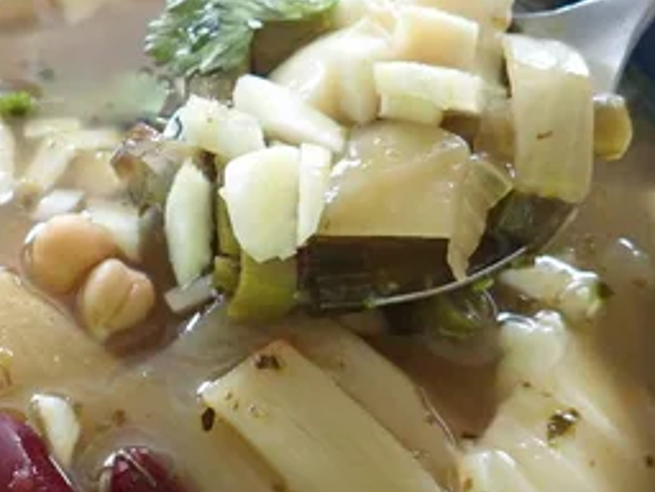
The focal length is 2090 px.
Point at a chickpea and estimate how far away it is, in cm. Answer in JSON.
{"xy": [67, 252], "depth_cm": 25.6}
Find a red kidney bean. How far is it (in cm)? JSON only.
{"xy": [14, 488], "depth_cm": 23.2}
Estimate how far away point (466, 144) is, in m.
0.241
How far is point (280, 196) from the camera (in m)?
0.234
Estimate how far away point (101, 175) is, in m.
0.270
